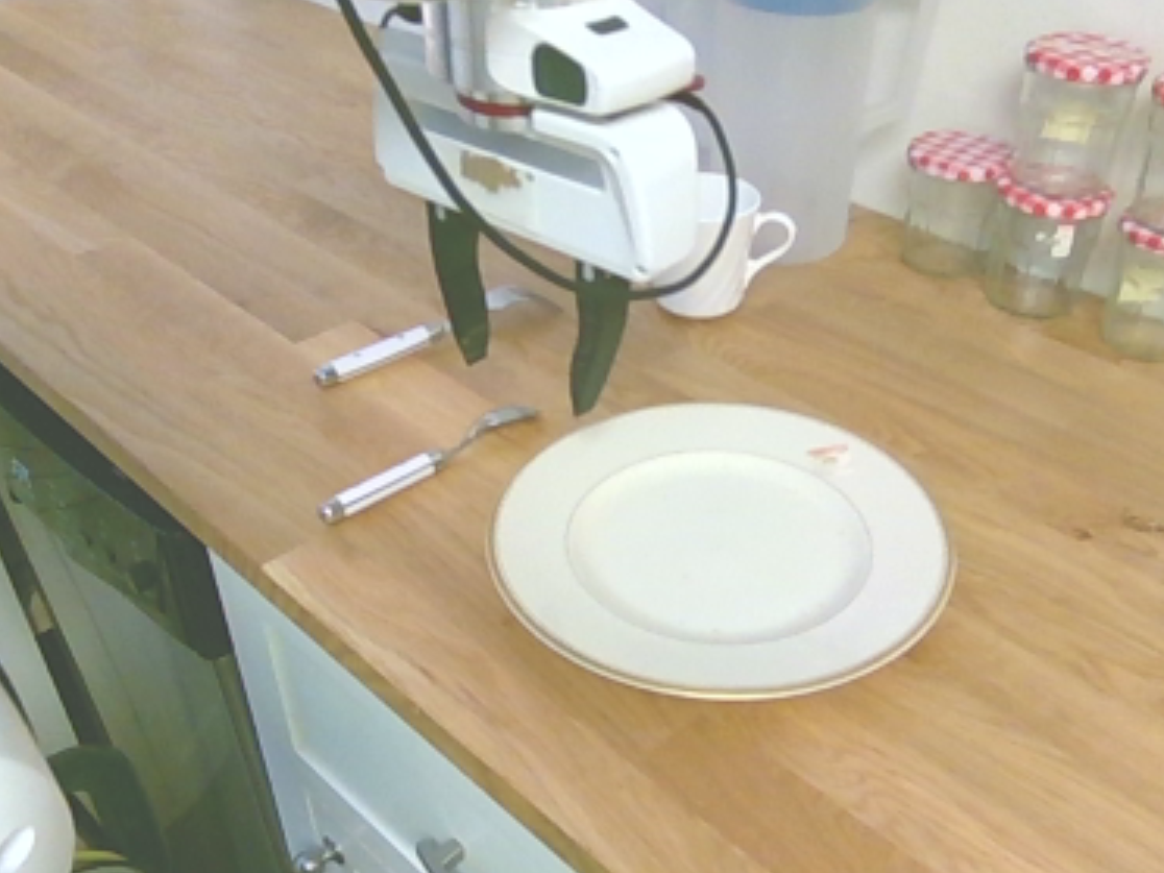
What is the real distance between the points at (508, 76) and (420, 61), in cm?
8.7
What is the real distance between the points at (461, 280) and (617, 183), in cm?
15.1
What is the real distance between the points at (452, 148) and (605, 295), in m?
0.109
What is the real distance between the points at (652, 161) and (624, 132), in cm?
1.8
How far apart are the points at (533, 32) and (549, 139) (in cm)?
5.7
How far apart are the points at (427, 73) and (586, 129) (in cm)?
11.5
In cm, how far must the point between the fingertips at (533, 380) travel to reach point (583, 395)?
5.2
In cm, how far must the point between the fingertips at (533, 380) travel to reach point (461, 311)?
5.6
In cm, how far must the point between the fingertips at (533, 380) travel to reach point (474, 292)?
5.9
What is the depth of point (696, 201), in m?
0.579
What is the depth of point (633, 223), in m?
0.561
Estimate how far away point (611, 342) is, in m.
0.647
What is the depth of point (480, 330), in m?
0.705
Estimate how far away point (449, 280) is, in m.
0.687
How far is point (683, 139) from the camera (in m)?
0.560
